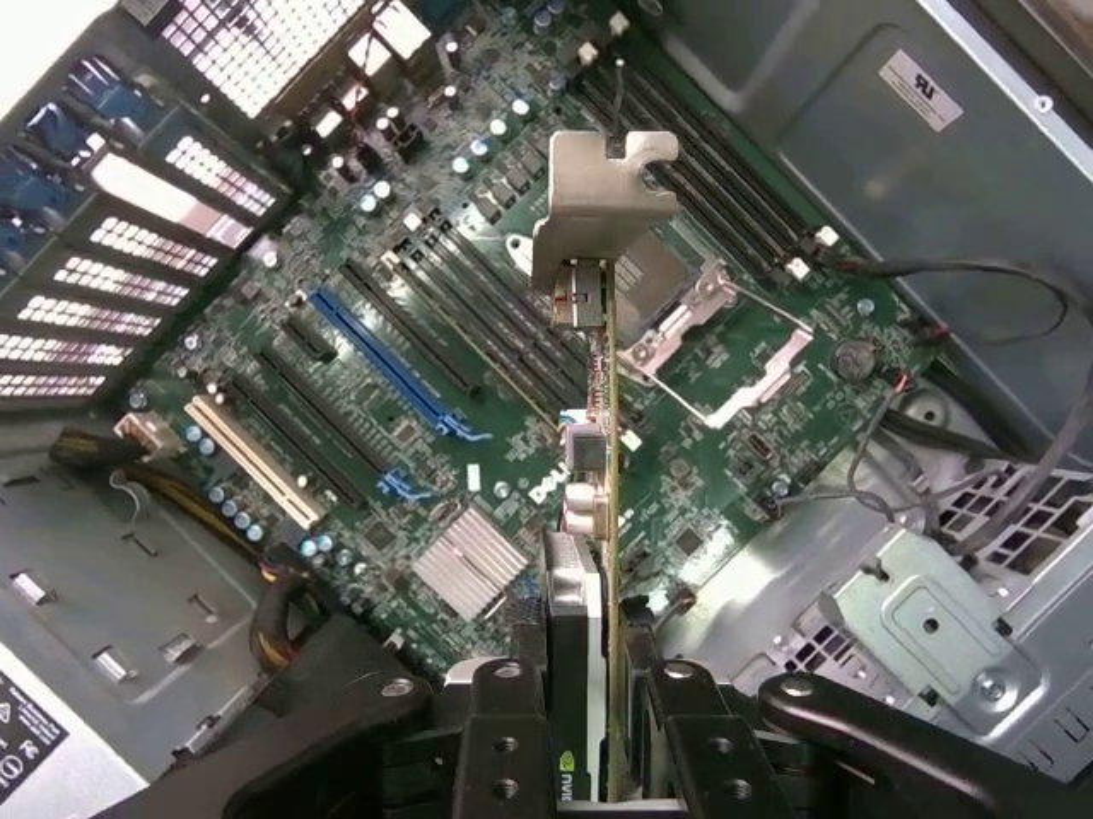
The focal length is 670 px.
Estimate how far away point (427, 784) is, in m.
0.10
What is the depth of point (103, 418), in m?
0.34
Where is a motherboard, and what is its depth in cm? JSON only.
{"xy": [369, 400], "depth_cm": 34.1}
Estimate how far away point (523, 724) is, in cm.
8.8
